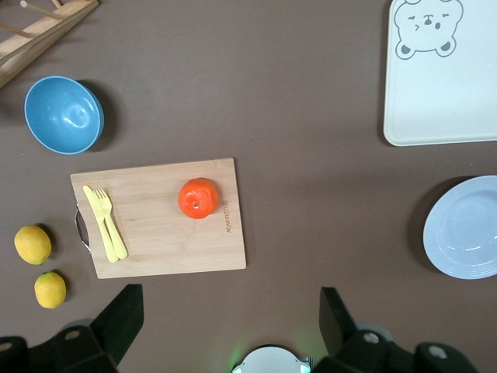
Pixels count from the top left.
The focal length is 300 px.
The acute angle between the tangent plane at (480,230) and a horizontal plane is 1°.
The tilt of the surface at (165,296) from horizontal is 0°.
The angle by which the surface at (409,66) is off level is 1°.
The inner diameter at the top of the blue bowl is 12.3 cm.
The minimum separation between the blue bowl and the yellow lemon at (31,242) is 17.8 cm.
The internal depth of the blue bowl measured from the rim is 3.8 cm.
